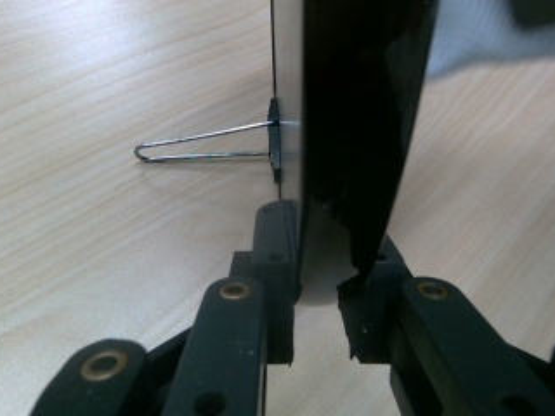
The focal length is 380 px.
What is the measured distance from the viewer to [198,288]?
17.2 cm

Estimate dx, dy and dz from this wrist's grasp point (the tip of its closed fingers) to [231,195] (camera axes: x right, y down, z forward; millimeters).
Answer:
(-33, -14, 84)

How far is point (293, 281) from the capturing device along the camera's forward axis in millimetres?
77

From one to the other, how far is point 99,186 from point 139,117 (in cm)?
4.8

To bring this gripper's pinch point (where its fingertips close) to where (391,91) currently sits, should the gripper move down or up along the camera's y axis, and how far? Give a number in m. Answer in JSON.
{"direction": "up", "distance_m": 0.022}

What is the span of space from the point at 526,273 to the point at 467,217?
0.042 metres

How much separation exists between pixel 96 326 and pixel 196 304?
0.138 ft

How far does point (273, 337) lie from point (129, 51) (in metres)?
0.220

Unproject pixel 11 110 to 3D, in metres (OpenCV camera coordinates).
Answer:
(-0.142, -0.052, 0.198)

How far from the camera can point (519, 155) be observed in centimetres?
25.2

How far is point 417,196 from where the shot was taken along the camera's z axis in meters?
0.219

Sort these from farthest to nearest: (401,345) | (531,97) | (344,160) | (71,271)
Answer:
(531,97), (71,271), (401,345), (344,160)

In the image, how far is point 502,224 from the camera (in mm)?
221

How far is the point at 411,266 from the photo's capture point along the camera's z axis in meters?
0.197

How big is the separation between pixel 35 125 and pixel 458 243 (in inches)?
9.33

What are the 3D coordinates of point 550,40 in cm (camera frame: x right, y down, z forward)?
(8.9, -5.4, 12.2)

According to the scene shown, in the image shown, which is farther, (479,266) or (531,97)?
(531,97)

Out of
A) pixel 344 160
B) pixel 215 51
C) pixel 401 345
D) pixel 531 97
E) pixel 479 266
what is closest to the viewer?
pixel 344 160

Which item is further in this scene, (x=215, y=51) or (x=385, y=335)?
(x=215, y=51)

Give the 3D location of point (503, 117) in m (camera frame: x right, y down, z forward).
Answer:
(0.161, -0.065, 0.268)

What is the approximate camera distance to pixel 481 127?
25.8 cm

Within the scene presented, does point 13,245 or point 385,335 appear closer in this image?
point 385,335

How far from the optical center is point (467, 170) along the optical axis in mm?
236

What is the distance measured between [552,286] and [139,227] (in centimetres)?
22.2

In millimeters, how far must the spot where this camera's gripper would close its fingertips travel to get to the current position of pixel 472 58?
77

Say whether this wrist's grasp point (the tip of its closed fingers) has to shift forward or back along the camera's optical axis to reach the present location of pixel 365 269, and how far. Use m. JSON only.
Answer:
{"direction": "back", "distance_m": 0.042}

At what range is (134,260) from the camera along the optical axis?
172 mm
